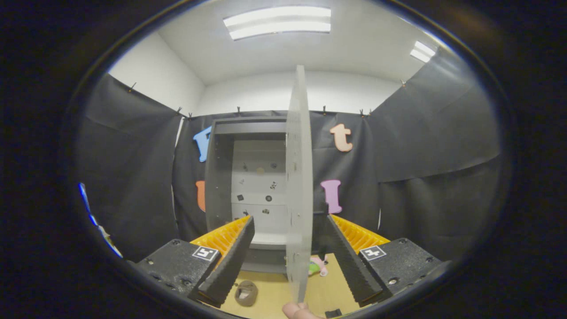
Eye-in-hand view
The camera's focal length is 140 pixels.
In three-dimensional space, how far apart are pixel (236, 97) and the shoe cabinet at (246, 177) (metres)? 1.54 m.
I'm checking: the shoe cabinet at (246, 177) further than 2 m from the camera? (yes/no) No.
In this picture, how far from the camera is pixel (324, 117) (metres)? 1.18 m.
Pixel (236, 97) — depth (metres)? 1.74 m.
